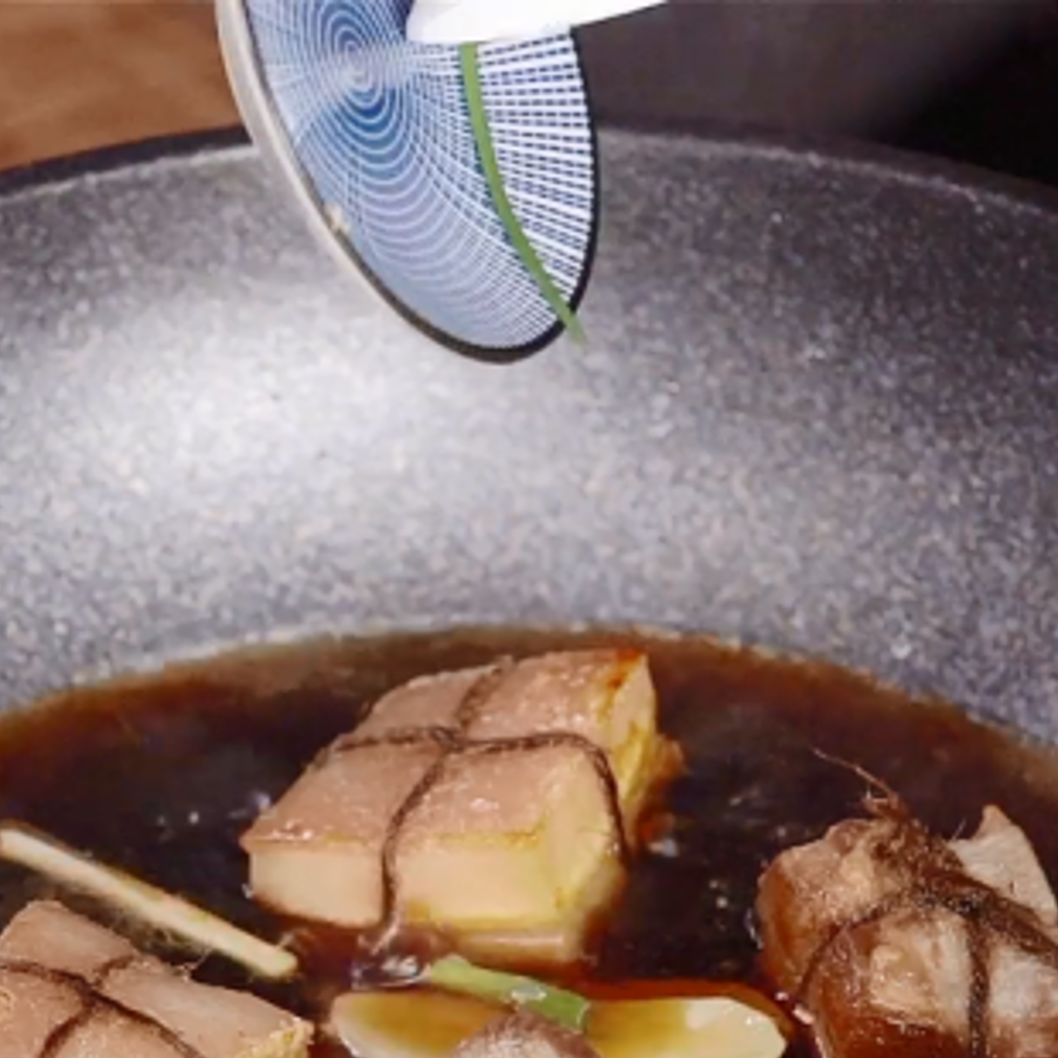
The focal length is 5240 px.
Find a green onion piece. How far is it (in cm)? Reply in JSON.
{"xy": [506, 192], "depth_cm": 79.4}
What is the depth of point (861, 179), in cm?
85.5
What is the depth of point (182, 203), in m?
0.871
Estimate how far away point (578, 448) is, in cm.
88.2
